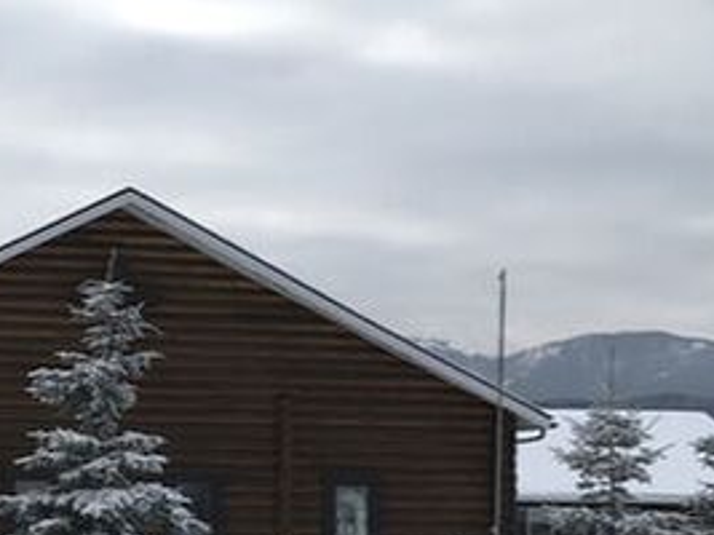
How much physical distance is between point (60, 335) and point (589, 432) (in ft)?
35.9

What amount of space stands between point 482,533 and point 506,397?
223cm

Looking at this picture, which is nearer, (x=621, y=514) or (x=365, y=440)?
(x=621, y=514)

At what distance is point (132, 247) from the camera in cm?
2835

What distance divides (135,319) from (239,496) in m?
9.99

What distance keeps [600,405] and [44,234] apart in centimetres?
1099

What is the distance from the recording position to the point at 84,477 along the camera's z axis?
18342mm

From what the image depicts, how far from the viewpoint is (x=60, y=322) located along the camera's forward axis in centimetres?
2796

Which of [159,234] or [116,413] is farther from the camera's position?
[159,234]

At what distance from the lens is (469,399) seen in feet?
98.0

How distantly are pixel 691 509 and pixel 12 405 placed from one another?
11423 mm

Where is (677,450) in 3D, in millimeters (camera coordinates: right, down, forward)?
(6602, 3814, 40655)

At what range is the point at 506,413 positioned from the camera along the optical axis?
1173 inches

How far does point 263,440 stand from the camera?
28.8 m

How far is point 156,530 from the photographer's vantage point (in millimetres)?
19434

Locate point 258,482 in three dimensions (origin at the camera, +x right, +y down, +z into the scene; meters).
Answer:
(-1.47, 3.23, 28.71)

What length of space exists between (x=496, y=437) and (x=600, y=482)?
416 inches

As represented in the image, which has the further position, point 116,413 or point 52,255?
point 52,255

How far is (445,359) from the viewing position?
29.4 m

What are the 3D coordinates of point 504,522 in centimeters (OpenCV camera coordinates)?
(227, 396, 3000)

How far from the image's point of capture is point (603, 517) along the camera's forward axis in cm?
1889
